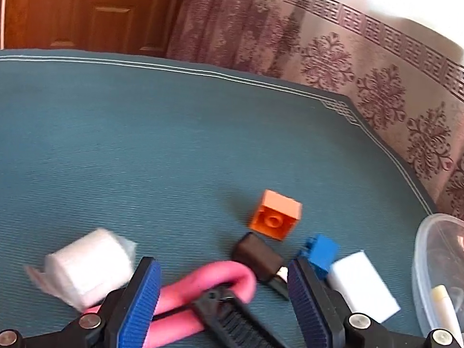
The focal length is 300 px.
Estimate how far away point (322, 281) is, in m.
0.21
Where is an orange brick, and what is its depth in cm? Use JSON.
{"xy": [275, 215], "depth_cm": 23.0}
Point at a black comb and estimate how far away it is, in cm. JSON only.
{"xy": [261, 343], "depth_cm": 15.4}
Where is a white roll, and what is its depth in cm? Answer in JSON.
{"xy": [90, 271], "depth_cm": 14.2}
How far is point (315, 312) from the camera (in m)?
0.08
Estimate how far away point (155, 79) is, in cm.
39.3
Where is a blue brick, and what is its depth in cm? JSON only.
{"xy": [323, 251], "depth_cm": 20.6}
